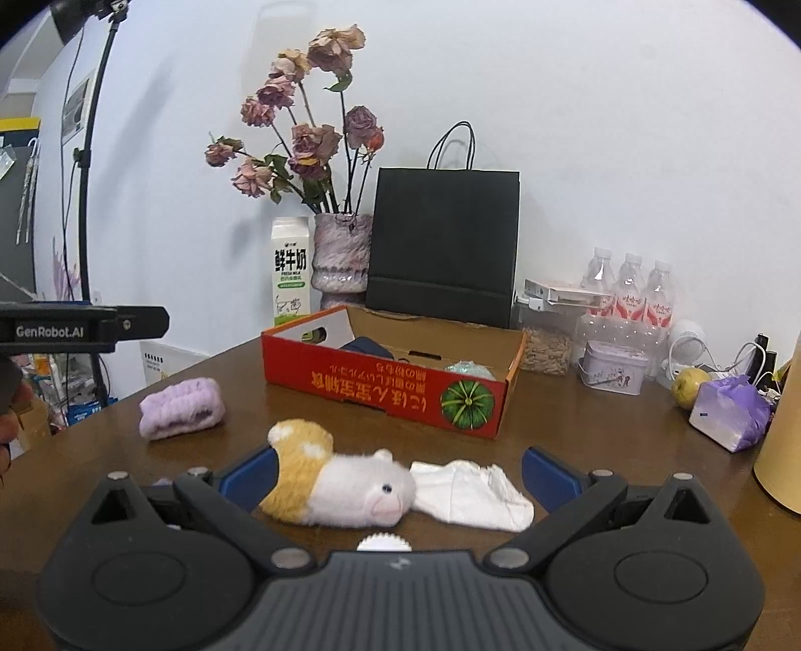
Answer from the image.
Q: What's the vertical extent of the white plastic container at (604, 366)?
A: It's 6.3 cm tall.
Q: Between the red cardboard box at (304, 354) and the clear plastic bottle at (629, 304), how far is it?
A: Roughly 54.1 cm in a straight line.
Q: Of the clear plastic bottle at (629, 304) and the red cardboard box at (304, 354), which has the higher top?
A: It's the clear plastic bottle.
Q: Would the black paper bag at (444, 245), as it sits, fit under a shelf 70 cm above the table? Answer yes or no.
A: Yes
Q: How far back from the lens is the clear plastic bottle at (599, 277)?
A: Depth: 59.7 cm.
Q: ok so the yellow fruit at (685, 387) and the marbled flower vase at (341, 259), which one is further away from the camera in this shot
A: My answer is the marbled flower vase.
